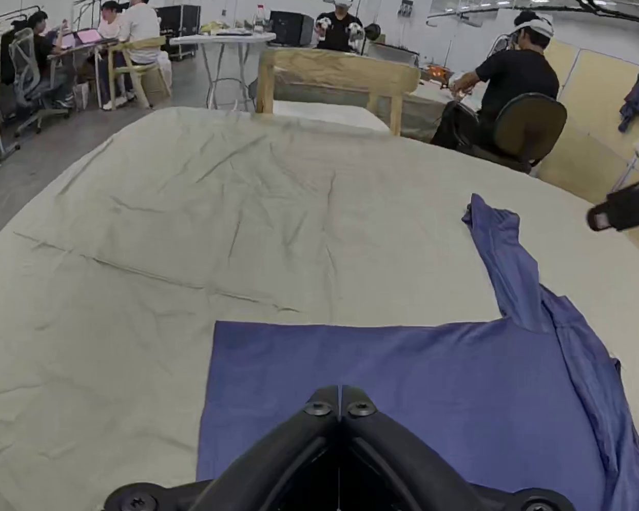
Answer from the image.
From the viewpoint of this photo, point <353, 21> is two hundred twenty-three centimetres away.
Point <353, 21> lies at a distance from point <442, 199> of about two hundred seventy-one centimetres.
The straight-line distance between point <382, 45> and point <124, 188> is five hundred ninety-three centimetres.
